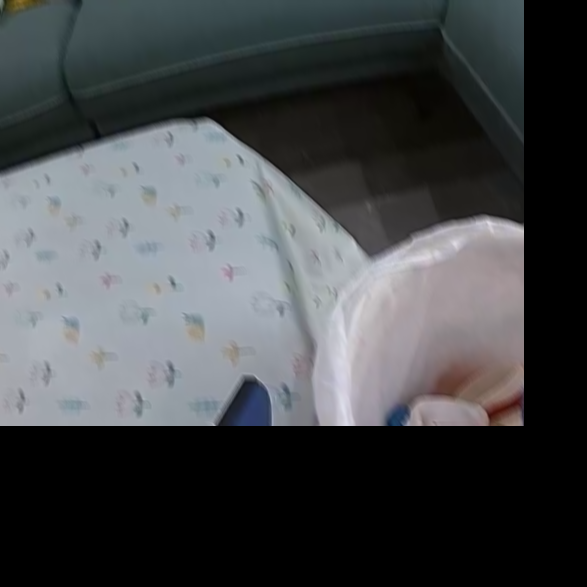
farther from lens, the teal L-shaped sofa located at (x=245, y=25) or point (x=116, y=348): The teal L-shaped sofa located at (x=245, y=25).
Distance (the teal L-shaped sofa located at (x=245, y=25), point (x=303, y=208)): 42.5 cm.
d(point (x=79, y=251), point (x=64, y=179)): 9.5 cm.
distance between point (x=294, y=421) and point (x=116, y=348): 13.3 cm.
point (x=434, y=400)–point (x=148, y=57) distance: 66.5 cm.
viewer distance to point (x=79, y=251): 38.9 cm.
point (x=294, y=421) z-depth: 27.5 cm.
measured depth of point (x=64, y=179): 45.1 cm.
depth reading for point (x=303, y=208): 50.1 cm.
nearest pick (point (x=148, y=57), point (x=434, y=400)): Point (x=434, y=400).
